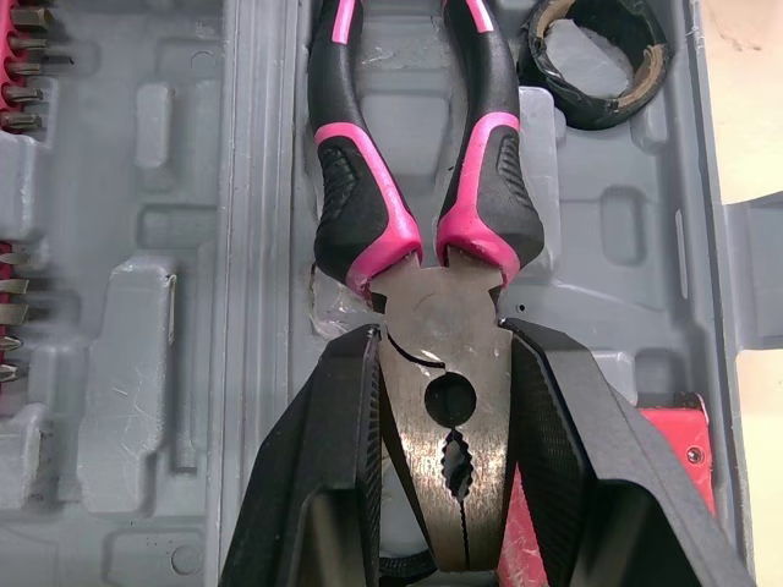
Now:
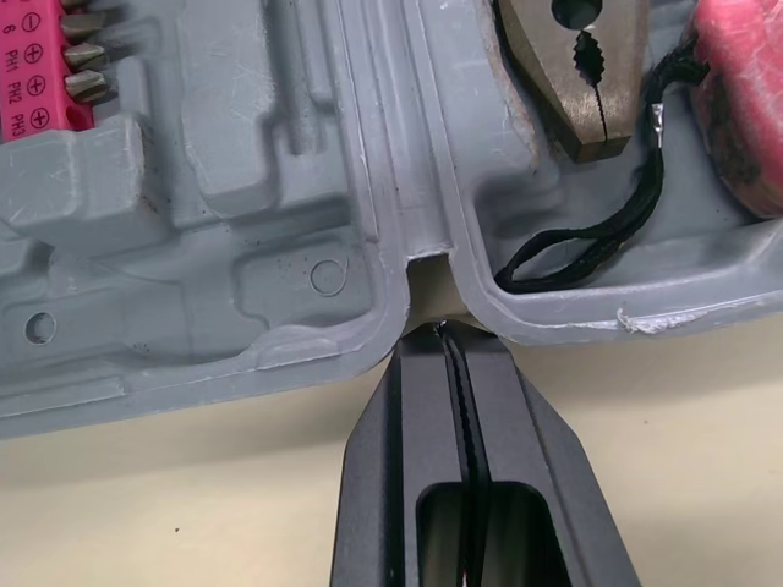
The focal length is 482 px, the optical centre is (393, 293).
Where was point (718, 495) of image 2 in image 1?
out of view
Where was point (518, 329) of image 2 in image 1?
out of view
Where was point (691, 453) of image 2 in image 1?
out of view
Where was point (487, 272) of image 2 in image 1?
out of view
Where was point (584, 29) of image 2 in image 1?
moved
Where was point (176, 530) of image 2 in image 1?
out of view
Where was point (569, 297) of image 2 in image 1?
out of view
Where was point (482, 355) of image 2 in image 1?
out of view
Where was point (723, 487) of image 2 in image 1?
out of view
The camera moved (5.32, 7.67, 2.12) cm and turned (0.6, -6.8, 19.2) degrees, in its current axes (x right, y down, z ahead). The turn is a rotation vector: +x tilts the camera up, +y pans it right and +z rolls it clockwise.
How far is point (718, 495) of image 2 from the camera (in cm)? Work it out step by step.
Same point in image 1: out of view, so can't triangulate
Estimated depth ~ 9.6 cm
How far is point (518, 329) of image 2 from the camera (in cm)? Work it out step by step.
Same point in image 1: out of view, so can't triangulate
Estimated depth ~ 7.8 cm
